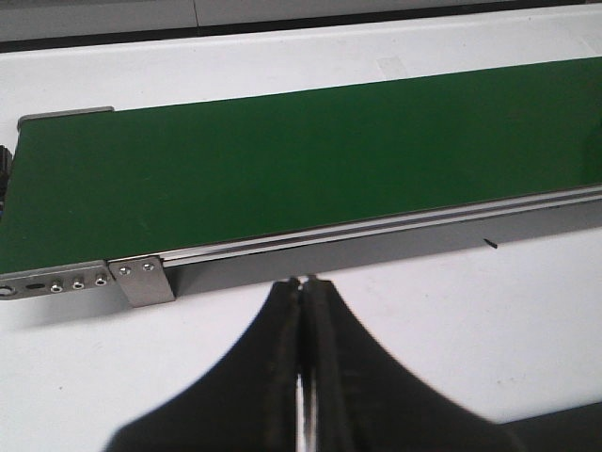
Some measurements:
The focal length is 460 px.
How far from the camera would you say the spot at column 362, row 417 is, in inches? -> It's 2.5 inches away.
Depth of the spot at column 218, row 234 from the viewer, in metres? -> It's roughly 0.331 metres from the lens.
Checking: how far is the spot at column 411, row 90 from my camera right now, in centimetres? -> It's roughly 42.9 centimetres from the lens.
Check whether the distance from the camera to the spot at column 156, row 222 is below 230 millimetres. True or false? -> False
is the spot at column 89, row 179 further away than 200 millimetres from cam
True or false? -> True
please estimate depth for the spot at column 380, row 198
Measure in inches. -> Estimated at 13.9 inches.
